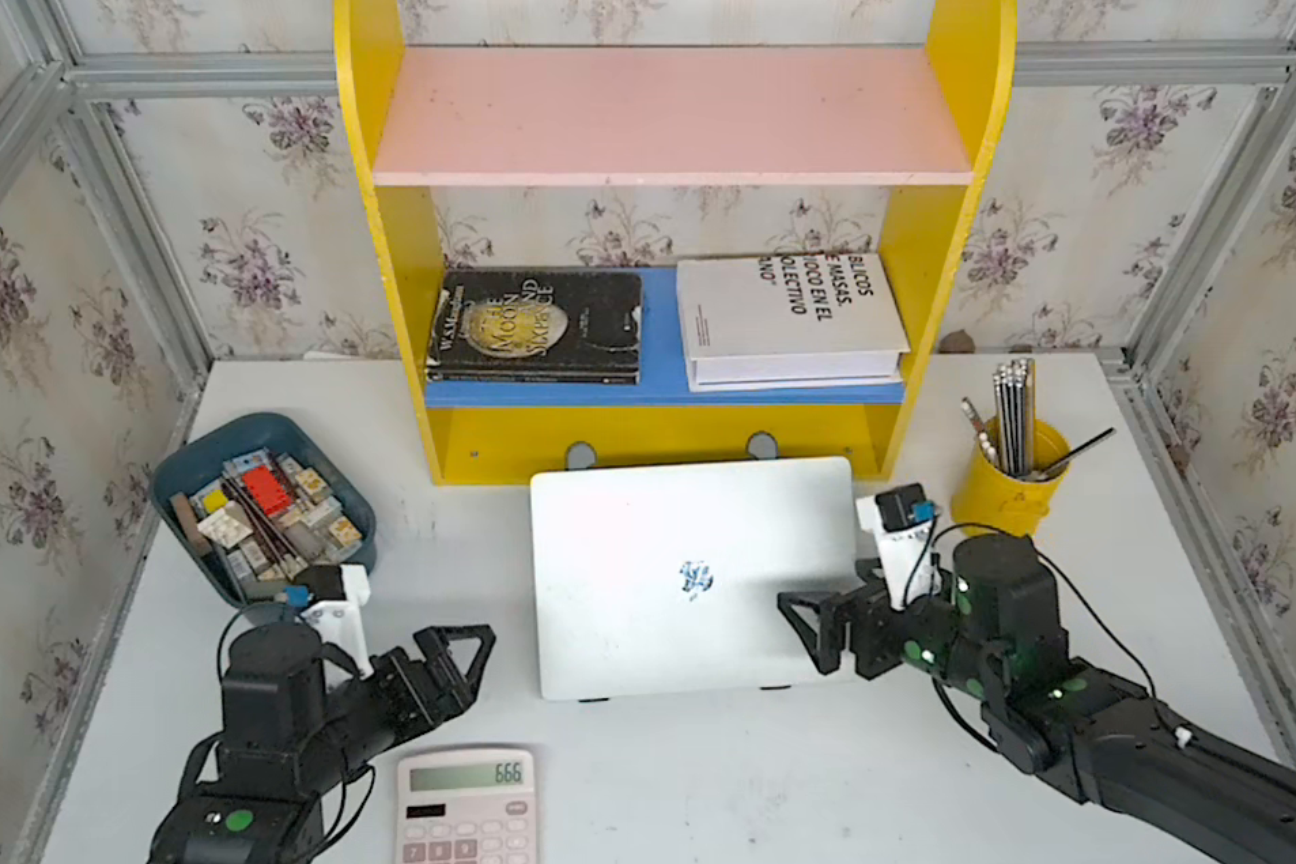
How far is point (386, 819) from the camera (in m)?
0.85
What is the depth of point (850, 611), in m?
0.77
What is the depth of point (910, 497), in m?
0.76
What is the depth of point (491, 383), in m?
0.99
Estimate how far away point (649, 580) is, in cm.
92.2
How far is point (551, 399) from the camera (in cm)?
101.1
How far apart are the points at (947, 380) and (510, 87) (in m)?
0.53
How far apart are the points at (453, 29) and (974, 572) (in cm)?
70.6
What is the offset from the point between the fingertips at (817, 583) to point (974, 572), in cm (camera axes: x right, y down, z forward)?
7.3, -3.3, -18.8
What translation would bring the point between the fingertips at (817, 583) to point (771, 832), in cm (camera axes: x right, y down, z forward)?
-4.0, 21.7, 0.1
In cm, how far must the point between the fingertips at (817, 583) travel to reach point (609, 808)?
27.3
